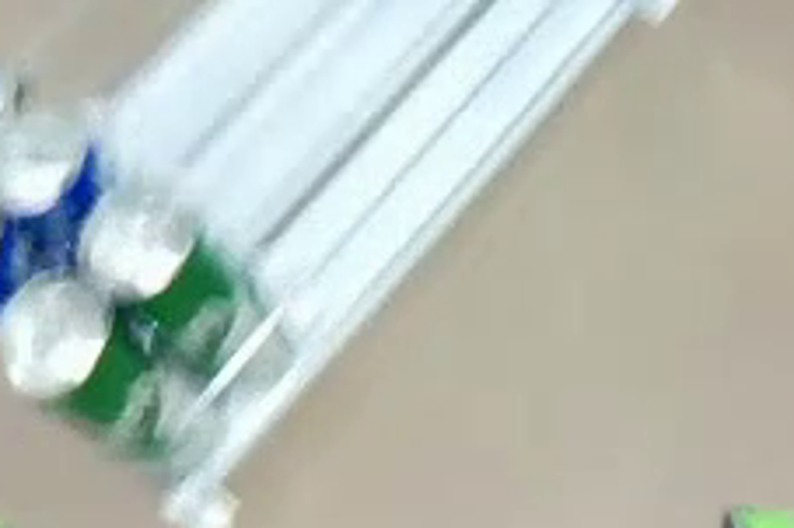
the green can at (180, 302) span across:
2 in.
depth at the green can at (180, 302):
20 in.
